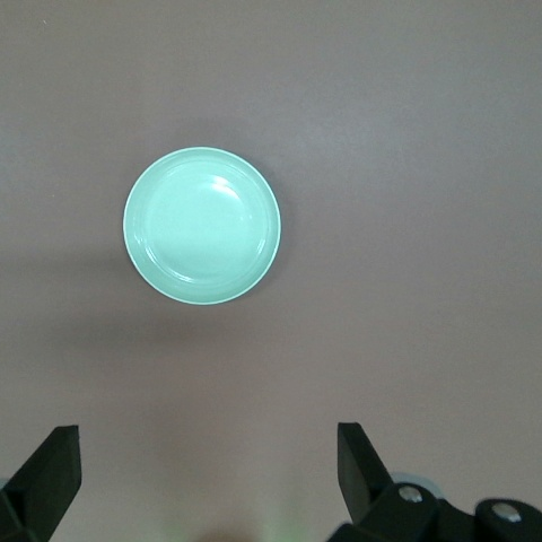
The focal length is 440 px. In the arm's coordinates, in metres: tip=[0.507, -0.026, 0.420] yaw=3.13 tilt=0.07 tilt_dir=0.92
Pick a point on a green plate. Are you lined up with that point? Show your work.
Green plate: at (201, 209)
Where the gripper would land: (239, 262)
Offset right in the picture: about -0.049 m
Offset up in the picture: about 0.069 m
Picture right, in the arm's axes = (cos(yaw), sin(yaw)) = (cos(3.13), sin(3.13)) = (-1.000, 0.012)
Picture up, in the arm's axes = (-sin(yaw), cos(yaw)) = (-0.012, -1.000)
Move = offset right * picture right + offset up * picture up = -0.049 * (-1.000, 0.012) + 0.069 * (-0.012, -1.000) = (0.048, -0.070) m
New position = tip + move = (0.507, -0.026) + (0.048, -0.070) = (0.555, -0.096) m
Distance to move = sqrt(0.048^2 + (-0.070)^2) = 0.085 m
Lined up (within 0.02 m)? 0.085 >= 0.02, so no
